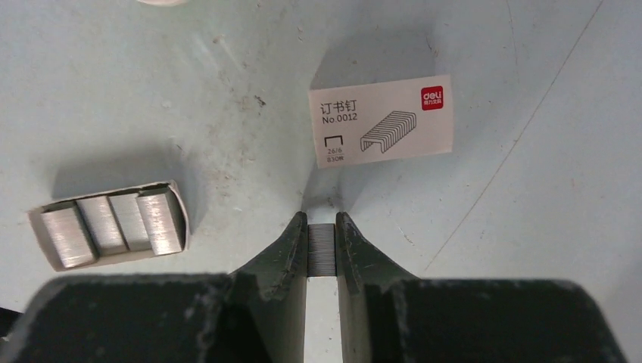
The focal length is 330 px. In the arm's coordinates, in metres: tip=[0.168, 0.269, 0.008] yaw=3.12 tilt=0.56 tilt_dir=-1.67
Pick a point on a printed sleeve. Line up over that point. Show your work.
Printed sleeve: at (382, 121)
Going straight down, the gripper lands at: (322, 221)
Gap right in the picture ≈ 0.023 m
Gap up in the picture ≈ 0.047 m
Picture right, in the arm's axes = (cos(yaw), sin(yaw)) = (cos(3.12), sin(3.12)) = (-1.000, 0.022)
Picture up, in the arm's axes = (-sin(yaw), cos(yaw)) = (-0.022, -1.000)
Move = gap right × picture right + gap up × picture up = 0.023 × (-1.000, 0.022) + 0.047 × (-0.022, -1.000) = (-0.024, -0.046) m
Target = tip + move = (0.168, 0.269) + (-0.024, -0.046) = (0.144, 0.223) m
Length of the move = √((-0.024)² + (-0.046)²) = 0.052 m
Lined up before the move (within 0.02 m)? 0.052 ≥ 0.02, so no
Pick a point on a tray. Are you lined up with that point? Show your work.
Tray: at (110, 223)
Going straight down, the gripper lands at: (322, 221)
Gap right in the picture ≈ -0.091 m
Gap up in the picture ≈ 0.005 m
Picture right, in the arm's axes = (cos(yaw), sin(yaw)) = (cos(3.12), sin(3.12)) = (-1.000, 0.022)
Picture up, in the arm's axes = (-sin(yaw), cos(yaw)) = (-0.022, -1.000)
Move = gap right × picture right + gap up × picture up = -0.091 × (-1.000, 0.022) + 0.005 × (-0.022, -1.000) = (0.091, -0.007) m
Target = tip + move = (0.168, 0.269) + (0.091, -0.007) = (0.259, 0.262) m
Length of the move = √(0.091² + (-0.007)²) = 0.091 m
Lined up (within 0.02 m)? 0.091 ≥ 0.02, so no
